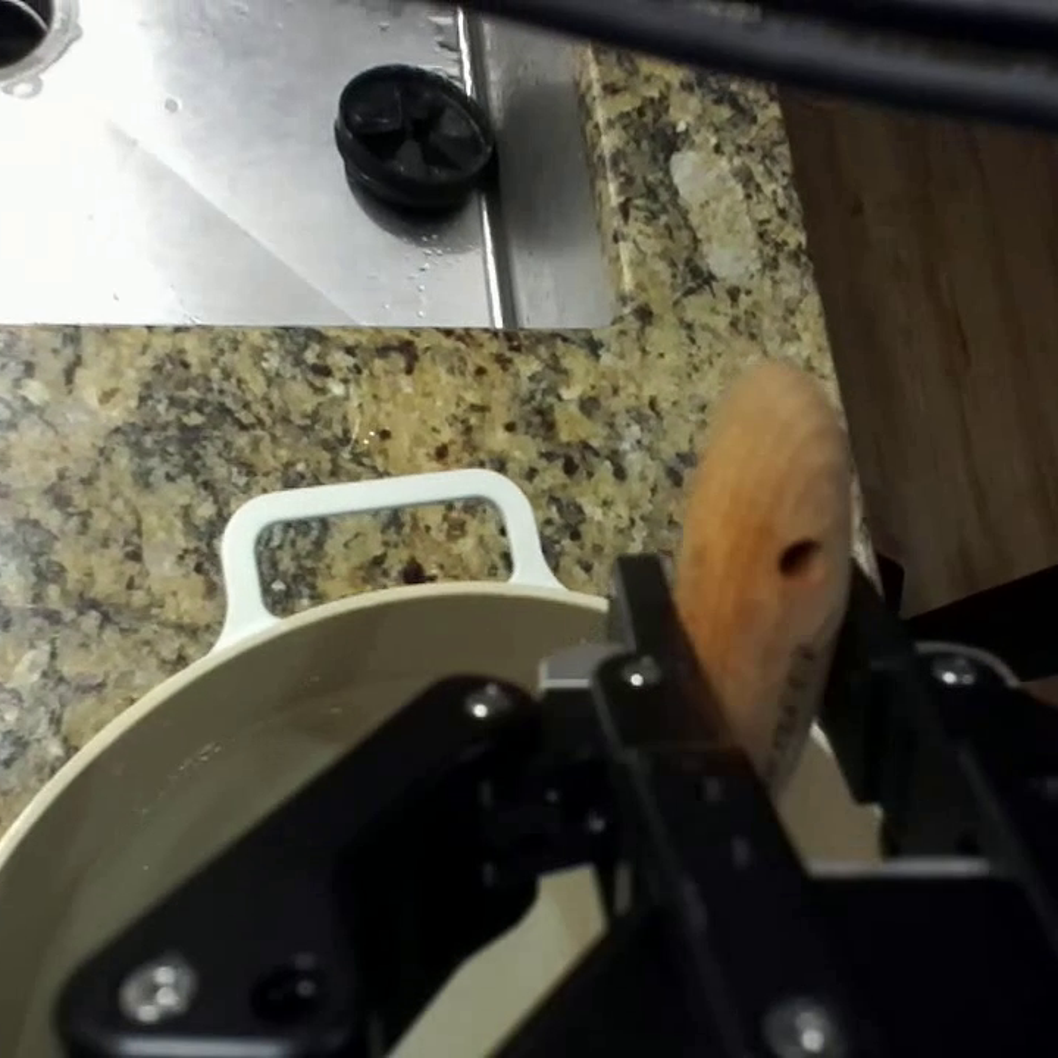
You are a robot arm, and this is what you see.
> the black drain stopper at pixel (x=415, y=137) broader than 20 cm
Yes or no?
No.
> Find the distance between the black drain stopper at pixel (x=415, y=137) and the camera.
Around 58.2 cm.
